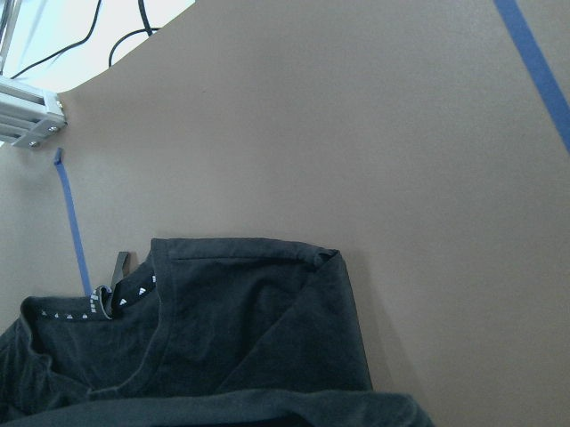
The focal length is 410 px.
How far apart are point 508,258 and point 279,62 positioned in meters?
0.21

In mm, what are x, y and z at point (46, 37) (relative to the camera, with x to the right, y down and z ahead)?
(-363, -265, 621)

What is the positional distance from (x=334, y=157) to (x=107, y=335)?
260 millimetres

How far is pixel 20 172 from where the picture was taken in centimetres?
44.7

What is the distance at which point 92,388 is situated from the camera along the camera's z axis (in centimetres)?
37.6

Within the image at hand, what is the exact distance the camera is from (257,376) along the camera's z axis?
0.964ft

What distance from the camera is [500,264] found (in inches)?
9.38

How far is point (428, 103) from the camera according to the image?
263 mm

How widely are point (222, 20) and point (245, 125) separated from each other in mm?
96

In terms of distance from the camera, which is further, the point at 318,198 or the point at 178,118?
the point at 178,118

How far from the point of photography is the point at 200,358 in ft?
1.05

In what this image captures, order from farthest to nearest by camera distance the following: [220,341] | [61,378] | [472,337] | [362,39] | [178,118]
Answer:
1. [61,378]
2. [178,118]
3. [220,341]
4. [362,39]
5. [472,337]

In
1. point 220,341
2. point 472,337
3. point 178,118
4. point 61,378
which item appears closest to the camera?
point 472,337

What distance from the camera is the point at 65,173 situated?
0.41 metres

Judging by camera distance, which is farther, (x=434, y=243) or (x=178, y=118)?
(x=178, y=118)

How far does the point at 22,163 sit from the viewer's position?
446 millimetres

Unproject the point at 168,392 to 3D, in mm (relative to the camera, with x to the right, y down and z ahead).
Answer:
(-95, 146, 333)

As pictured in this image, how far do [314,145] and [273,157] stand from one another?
0.03 metres

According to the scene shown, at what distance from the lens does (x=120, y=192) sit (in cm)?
37.8

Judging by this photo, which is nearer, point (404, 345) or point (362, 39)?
point (404, 345)

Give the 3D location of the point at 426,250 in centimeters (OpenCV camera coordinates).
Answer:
(8.7, 2.4, 25.7)

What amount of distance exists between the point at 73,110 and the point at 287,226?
265 millimetres

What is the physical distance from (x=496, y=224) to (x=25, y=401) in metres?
0.46
